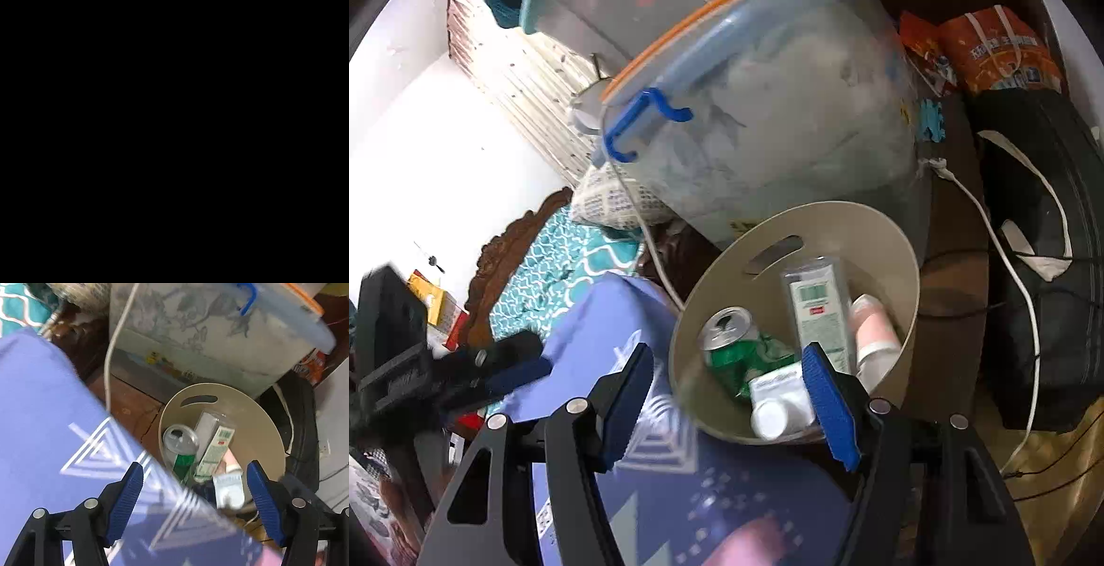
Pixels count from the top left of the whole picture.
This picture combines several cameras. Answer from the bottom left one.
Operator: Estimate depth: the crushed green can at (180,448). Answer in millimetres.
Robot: The crushed green can at (180,448) sits about 269 millimetres away.
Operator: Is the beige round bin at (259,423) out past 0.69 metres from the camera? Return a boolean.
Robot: false
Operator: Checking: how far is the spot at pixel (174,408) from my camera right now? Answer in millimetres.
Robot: I'd estimate 301 millimetres.
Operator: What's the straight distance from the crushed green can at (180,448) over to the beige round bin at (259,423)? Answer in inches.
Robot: roughly 6.6 inches
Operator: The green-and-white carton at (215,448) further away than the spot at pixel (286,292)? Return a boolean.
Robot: true
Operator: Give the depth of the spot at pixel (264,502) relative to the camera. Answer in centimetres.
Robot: Depth: 8.2 centimetres.
